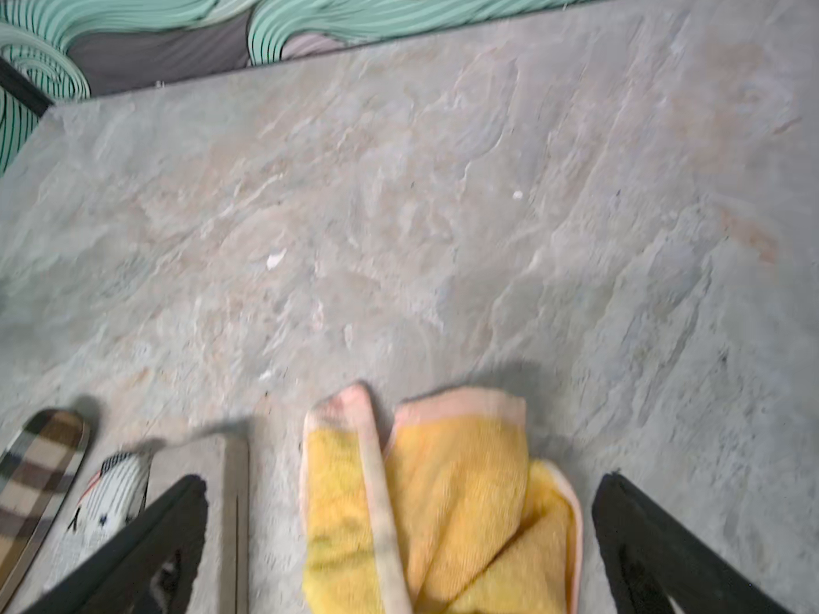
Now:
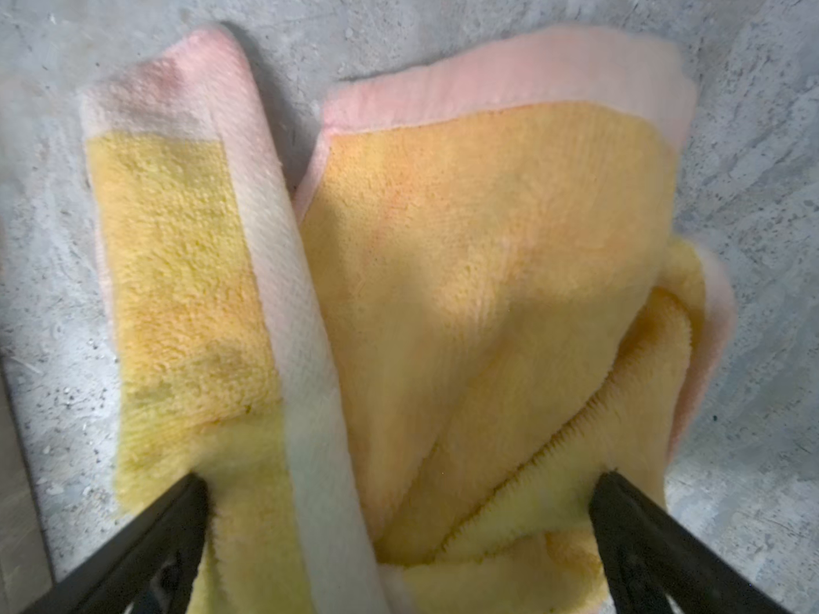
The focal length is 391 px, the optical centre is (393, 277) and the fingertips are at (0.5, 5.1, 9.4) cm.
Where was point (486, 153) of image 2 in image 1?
[449, 432]
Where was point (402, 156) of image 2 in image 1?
[423, 433]
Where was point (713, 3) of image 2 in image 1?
[558, 353]
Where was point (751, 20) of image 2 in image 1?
[577, 358]
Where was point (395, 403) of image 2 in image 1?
[418, 544]
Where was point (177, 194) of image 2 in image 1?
[338, 452]
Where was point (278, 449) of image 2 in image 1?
[371, 565]
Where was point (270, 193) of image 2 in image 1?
[373, 451]
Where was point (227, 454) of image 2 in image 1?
[351, 562]
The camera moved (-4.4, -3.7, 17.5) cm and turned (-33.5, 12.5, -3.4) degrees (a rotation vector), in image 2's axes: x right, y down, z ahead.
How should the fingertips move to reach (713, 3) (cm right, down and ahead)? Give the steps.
In image 1: (558, 353)
Lens distortion: small
With the camera's turn undone = (558, 353) rotated by (33.5, -12.5, 3.4) degrees = (471, 124)
Disparity in x = 471 - 713 = -242 px
Pixels from centre = 471 - 393 = 78 px
Depth = (focal length * move right - pixels from centre * move ahead) / disparity = (391 * (-4.4) - 78 * 17.5) / (-242) = (-1720.4 - 1365) / (-242) = -3085.4 / (-242) = 12.7 cm
Right of the camera ≈ 10.4 cm
Down from the camera ≈ -8.3 cm
From the fingertips = (right, down, depth) - fingertips = (10.4, -8.3, 12.7) - (0.5, 5.1, 9.4) = (9.9, -13.4, 3.3) cm
Is that point where the fingertips would close? no
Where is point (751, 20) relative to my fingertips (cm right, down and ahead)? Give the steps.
In image 1: (577, 358)
Lens distortion: small
With the camera's turn undone = (577, 358) rotated by (33.5, -12.5, 3.4) degrees = (487, 131)
Disparity in x = 487 - 751 = -264 px
Pixels from centre = 487 - 393 = 94 px
Depth = (focal length * move right - pixels from centre * move ahead) / disparity = (391 * (-4.4) - 94 * 17.5) / (-264) = (-1720.4 - 1645) / (-264) = -3365.4 / (-264) = 12.7 cm
Right of the camera ≈ 11.7 cm
Down from the camera ≈ -7.8 cm
From the fingertips = (right, down, depth) - fingertips = (11.7, -7.8, 12.7) - (0.5, 5.1, 9.4) = (11.2, -12.9, 3.3) cm
Is that point where the fingertips would close? no
